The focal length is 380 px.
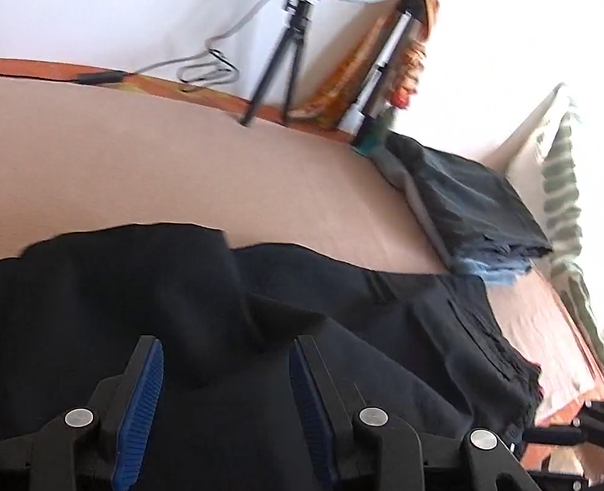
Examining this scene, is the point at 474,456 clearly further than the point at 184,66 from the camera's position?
No

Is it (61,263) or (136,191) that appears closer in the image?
(61,263)

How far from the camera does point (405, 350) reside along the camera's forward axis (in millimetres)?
317

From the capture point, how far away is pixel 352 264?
38.2 cm

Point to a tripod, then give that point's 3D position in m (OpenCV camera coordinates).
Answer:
[296, 30], at (0.005, -0.305, 0.480)

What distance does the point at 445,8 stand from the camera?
1.955ft

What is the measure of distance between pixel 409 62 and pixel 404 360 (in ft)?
1.54

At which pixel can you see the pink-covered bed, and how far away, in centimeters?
(50, 172), 27.2 centimeters

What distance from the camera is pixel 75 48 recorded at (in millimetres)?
439

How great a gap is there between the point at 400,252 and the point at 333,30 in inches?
15.59

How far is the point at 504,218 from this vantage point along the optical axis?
1.788ft

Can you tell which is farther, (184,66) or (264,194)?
(184,66)

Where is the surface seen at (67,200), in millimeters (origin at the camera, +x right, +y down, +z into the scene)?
(-186, -37, 260)

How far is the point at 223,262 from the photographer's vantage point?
24.0 cm

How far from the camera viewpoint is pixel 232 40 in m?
0.53

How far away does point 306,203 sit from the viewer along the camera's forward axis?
426mm

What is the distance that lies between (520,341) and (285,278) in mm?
381

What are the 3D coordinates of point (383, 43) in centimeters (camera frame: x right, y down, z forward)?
(15.3, -33.8, 57.3)

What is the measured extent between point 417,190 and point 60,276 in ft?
1.58
